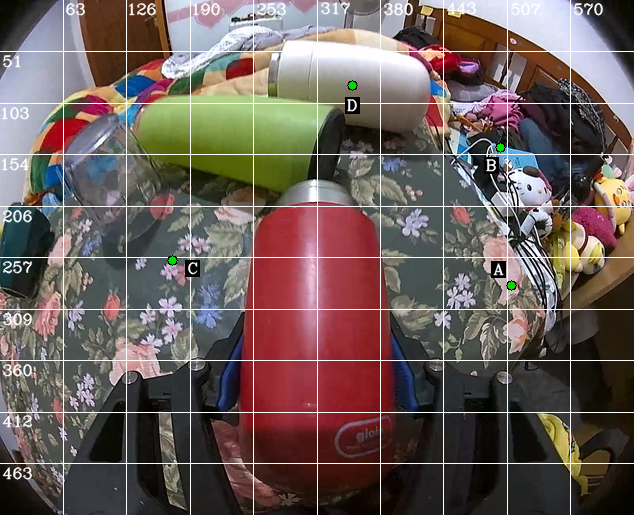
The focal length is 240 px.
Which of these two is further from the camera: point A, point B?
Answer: Point B
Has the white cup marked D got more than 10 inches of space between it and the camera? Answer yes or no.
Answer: No
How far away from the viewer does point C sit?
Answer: Approx. 6 inches
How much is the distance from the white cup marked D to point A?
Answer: Approx. 8 inches
